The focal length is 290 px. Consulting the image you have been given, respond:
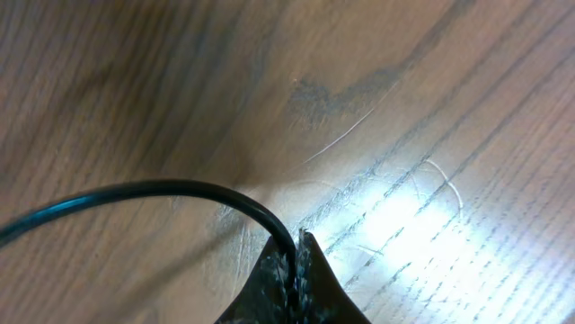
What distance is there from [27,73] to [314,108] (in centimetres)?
12.2

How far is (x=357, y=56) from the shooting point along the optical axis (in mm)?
121

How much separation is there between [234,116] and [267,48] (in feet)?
0.10

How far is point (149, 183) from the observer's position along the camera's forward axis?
130 mm

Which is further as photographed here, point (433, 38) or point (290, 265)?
point (433, 38)

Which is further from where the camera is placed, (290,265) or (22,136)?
(22,136)

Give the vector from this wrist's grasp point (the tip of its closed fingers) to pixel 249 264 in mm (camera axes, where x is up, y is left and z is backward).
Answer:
(-14, 17, -44)

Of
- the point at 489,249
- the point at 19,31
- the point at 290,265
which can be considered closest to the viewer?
the point at 290,265

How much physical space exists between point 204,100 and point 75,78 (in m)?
0.06

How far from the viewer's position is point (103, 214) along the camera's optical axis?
134 millimetres

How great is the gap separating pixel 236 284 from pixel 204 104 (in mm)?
86

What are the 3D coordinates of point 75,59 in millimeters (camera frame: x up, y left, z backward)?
(42, 87, -120)

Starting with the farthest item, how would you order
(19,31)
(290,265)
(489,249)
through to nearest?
(489,249) → (19,31) → (290,265)

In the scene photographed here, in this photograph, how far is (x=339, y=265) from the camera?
139mm

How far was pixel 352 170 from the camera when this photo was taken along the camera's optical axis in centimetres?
13.1

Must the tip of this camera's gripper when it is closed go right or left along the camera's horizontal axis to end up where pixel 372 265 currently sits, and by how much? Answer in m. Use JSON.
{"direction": "right", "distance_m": 0.042}

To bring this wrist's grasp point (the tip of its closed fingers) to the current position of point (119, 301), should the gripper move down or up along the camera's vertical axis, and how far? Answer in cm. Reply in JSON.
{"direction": "down", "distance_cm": 3.4}

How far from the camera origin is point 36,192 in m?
0.13

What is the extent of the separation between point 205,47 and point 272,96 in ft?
0.11

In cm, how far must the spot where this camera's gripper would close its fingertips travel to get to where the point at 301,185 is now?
4.5

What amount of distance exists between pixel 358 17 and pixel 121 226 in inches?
5.48

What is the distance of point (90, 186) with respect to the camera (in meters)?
0.13

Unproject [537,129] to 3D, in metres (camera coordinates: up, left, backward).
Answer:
(0.014, -0.112, -0.128)

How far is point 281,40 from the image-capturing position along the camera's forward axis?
0.394 feet

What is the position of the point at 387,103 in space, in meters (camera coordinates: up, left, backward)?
(0.025, -0.044, -0.125)

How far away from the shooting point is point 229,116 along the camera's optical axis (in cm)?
12.6
